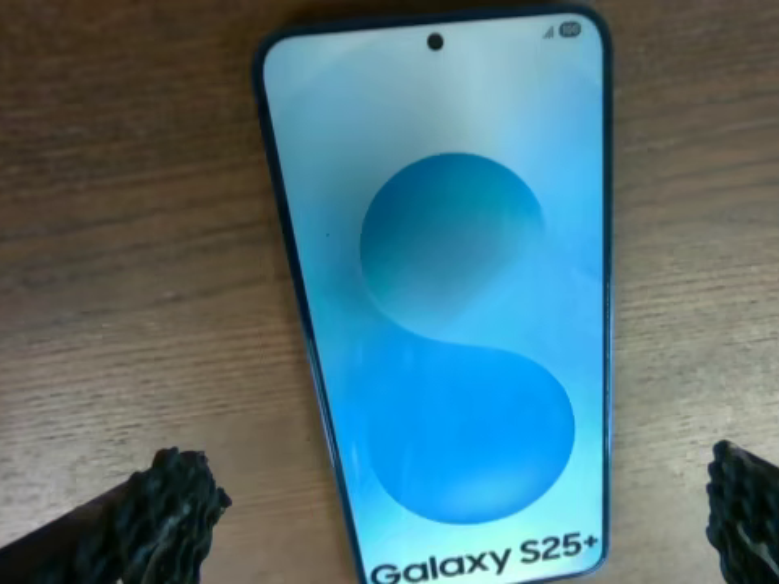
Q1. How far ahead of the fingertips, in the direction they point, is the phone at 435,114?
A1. 0.046 m ahead.

